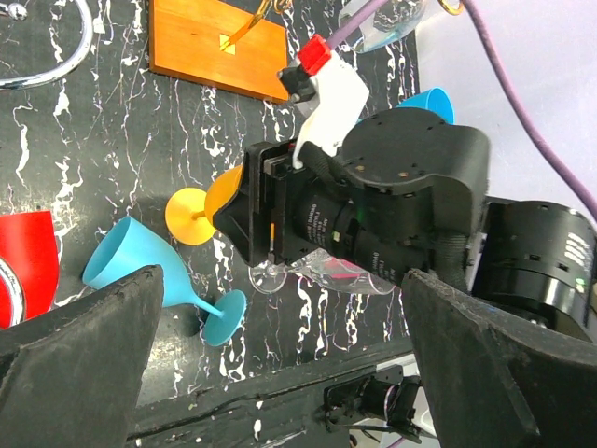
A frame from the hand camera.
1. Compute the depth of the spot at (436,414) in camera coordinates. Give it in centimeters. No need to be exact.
Roughly 12 centimeters.
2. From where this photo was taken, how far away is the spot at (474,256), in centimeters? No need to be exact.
Approximately 23 centimeters.
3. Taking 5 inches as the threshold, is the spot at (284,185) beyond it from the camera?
yes
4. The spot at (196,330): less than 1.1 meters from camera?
yes
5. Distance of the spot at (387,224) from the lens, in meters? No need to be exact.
Approximately 0.22 meters.
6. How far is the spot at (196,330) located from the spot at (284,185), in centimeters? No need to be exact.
31 centimeters or so.
